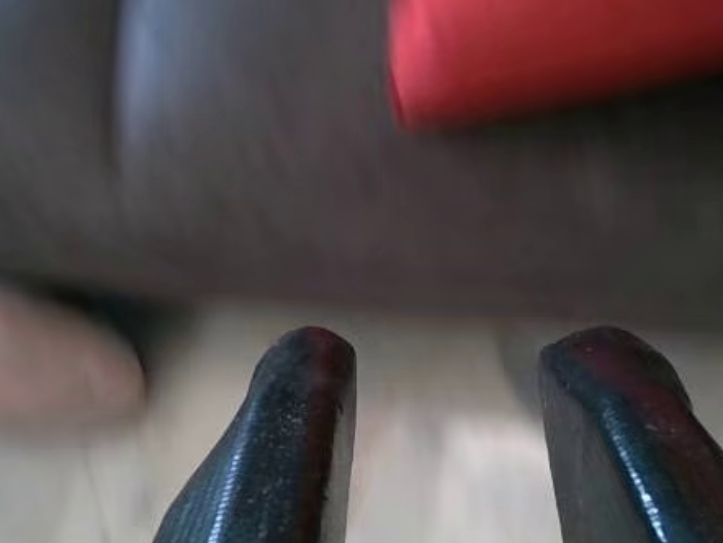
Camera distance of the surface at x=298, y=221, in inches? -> Close to 17.5 in.
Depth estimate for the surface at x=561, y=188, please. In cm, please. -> It's 34.9 cm away.
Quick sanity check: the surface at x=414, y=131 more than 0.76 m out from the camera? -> No.
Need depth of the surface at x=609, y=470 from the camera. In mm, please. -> About 66 mm.
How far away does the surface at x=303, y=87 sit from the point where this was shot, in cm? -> About 40.6 cm from the camera.
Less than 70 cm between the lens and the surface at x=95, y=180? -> Yes.
